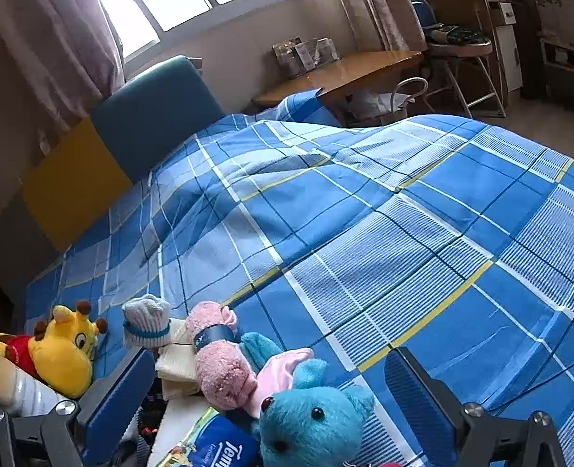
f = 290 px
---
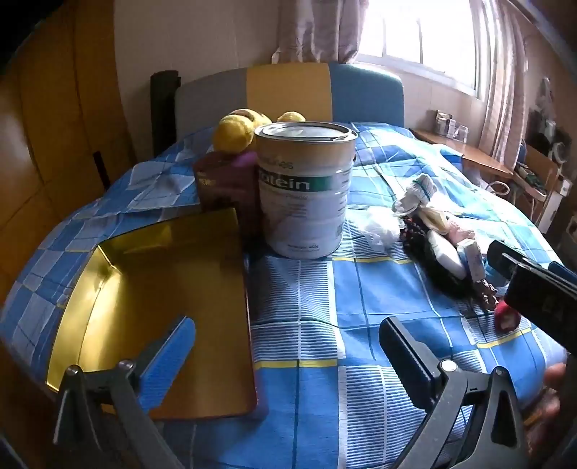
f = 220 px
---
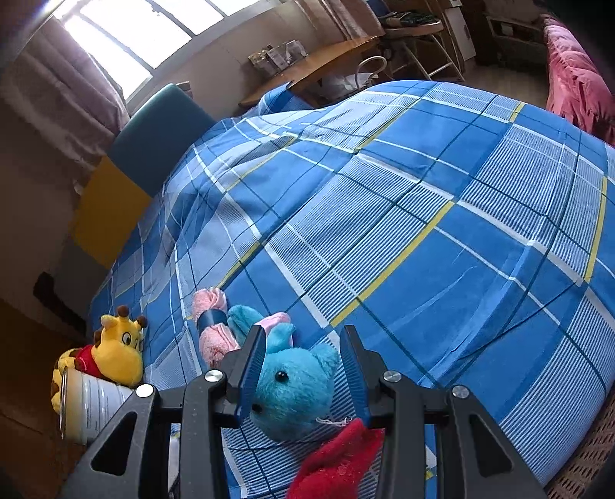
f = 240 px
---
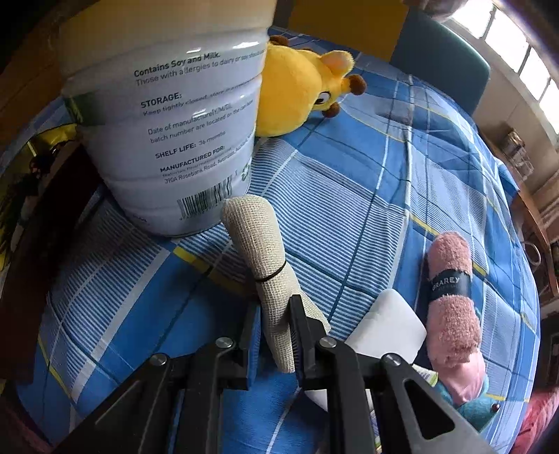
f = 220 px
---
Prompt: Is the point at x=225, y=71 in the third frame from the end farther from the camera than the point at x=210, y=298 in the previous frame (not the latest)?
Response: yes

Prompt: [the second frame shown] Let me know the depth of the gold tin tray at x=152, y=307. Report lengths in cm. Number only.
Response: 25.2

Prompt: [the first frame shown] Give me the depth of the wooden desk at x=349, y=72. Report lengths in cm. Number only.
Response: 84.0

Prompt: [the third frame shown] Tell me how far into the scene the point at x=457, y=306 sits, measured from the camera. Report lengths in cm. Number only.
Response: 14.7

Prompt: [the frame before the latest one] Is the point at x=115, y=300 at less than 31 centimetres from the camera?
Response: no

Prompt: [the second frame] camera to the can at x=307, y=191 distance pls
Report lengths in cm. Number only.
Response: 23.7

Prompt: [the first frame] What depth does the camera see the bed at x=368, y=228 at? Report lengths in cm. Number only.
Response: 31.9

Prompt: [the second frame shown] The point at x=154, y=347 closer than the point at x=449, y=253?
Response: yes

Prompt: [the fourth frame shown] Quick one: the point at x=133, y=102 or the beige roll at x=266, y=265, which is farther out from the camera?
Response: beige roll at x=266, y=265

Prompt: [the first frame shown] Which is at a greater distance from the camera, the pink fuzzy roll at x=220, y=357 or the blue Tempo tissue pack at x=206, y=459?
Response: pink fuzzy roll

